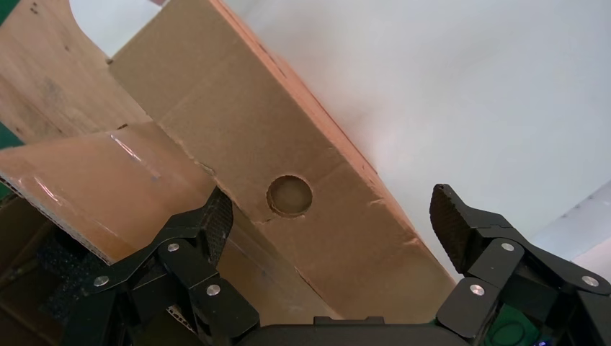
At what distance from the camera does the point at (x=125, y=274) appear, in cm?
roughly 9.5 centimetres
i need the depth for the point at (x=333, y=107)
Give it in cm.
roughly 33.5 centimetres
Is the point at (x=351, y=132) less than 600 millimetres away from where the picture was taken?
yep
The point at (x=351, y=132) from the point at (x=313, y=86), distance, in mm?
roughly 64 millimetres
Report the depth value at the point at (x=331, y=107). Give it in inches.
roughly 13.2 inches
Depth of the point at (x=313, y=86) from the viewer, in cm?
roughly 32.7 centimetres
